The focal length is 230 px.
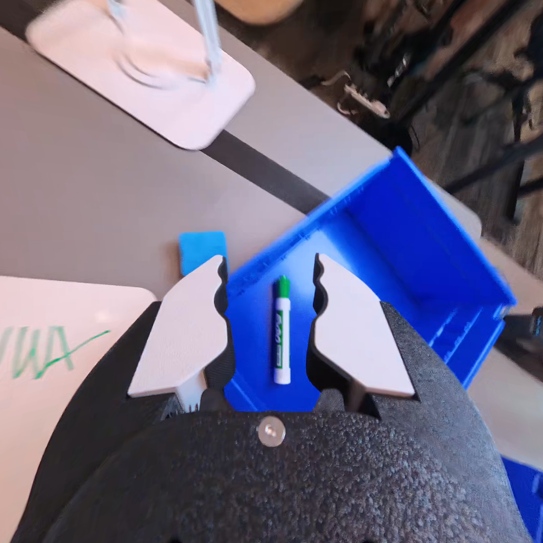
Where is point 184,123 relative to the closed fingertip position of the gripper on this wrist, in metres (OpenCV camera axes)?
(-0.111, -0.181, 0.148)

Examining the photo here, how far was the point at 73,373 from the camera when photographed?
0.715ft

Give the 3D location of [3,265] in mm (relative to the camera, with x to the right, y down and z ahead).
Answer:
(-258, -6, 219)

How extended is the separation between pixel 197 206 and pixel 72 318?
6.89 inches

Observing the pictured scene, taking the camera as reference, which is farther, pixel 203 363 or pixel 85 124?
pixel 85 124

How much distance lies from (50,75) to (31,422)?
1.210 feet

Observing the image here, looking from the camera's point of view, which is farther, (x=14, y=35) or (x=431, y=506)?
(x=14, y=35)

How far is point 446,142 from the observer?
153.6 cm

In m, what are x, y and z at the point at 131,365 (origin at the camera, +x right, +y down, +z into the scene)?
(-0.041, 0.028, 0.067)

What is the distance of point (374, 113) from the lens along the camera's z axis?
130.4 cm

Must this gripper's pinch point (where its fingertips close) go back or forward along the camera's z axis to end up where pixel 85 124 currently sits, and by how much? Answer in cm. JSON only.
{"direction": "forward", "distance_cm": 11.9}

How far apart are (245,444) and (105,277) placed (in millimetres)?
259

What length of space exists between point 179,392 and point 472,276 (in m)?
0.330

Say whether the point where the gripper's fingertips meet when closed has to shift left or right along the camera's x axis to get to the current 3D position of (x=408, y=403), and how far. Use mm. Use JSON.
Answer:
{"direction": "right", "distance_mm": 35}

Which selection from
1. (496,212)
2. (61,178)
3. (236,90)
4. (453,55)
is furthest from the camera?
(496,212)

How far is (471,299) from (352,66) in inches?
68.12

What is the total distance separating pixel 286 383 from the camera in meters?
0.254

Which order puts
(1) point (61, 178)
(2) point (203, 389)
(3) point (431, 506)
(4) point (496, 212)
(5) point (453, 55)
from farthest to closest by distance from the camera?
(4) point (496, 212)
(5) point (453, 55)
(1) point (61, 178)
(2) point (203, 389)
(3) point (431, 506)

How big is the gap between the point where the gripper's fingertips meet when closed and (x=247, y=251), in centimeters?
14.8

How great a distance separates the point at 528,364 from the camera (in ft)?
1.331

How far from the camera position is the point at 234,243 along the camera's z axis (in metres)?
0.285

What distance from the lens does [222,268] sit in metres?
0.119

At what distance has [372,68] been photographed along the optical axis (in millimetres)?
1421

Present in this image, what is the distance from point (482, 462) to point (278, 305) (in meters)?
0.226

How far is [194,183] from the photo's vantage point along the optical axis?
28.6cm

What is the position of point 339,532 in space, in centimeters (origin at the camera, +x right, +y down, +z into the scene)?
(1.1, 4.3, 3.7)

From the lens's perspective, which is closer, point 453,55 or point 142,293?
point 142,293
